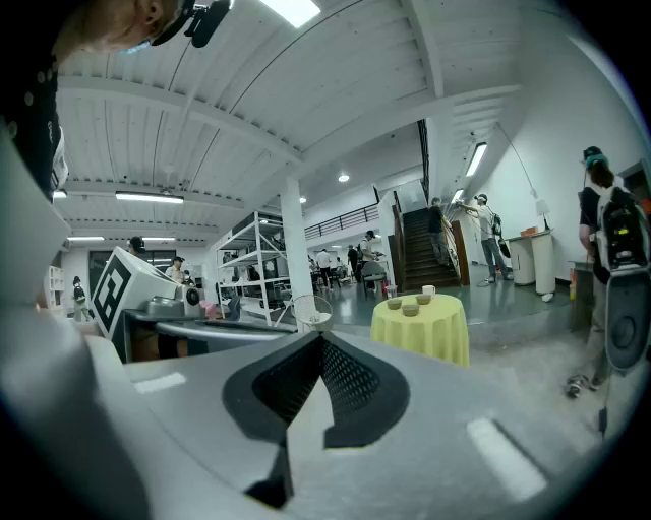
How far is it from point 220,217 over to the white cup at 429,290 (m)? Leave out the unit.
4.80
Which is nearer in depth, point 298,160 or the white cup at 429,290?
white cup at 429,290
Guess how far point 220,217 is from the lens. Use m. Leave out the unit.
3.78
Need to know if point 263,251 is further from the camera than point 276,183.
no
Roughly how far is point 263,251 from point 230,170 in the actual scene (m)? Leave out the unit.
1.55
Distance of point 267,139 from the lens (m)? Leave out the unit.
1.61
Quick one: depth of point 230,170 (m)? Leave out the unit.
2.15
